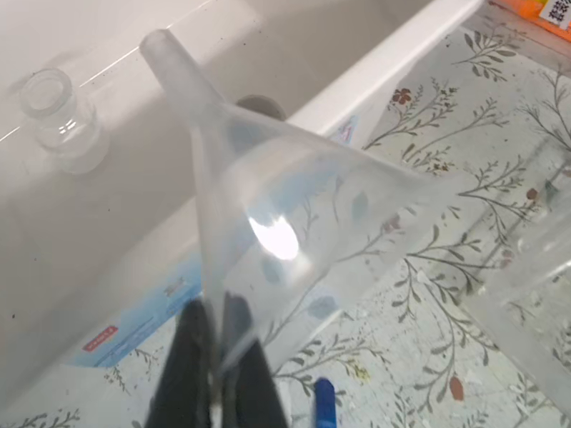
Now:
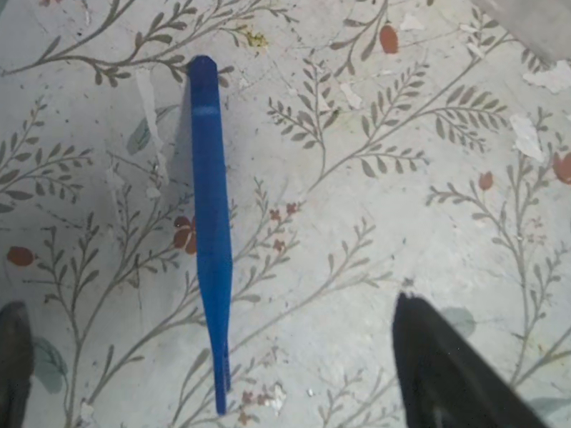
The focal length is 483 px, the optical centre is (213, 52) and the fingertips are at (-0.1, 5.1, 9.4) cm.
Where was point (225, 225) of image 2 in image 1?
out of view
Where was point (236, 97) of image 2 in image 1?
[347, 416]
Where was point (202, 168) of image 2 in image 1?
out of view
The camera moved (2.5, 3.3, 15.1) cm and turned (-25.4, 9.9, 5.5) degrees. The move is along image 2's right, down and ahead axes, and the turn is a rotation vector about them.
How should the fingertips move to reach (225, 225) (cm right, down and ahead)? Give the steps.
In image 1: out of view, so can't triangulate
Depth by eye: about 16.8 cm
Right of the camera: about 0.4 cm
Down from the camera: about 5.6 cm
From the fingertips = (right, down, depth) - fingertips = (0.4, 5.6, 16.8) - (-0.1, 5.1, 9.4) = (0.5, 0.5, 7.4) cm
Between the fingers? no
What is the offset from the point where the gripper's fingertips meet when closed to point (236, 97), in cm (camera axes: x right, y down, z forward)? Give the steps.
In image 1: (347, 416)
Lens distortion: small, but non-square pixels can throw off triangulation
Depth by eye: about 18.5 cm
Right of the camera = (x - centre x) * depth / focal length = (236 - 213) * 18.5 / 483 = 0.9 cm
Down from the camera = (y - centre y) * depth / focal length = (97 - 52) * 18.5 / 483 = 1.7 cm
From the fingertips = (right, down, depth) - fingertips = (0.9, 1.7, 18.5) - (-0.1, 5.1, 9.4) = (1.0, -3.4, 9.1) cm
Between the fingers? no
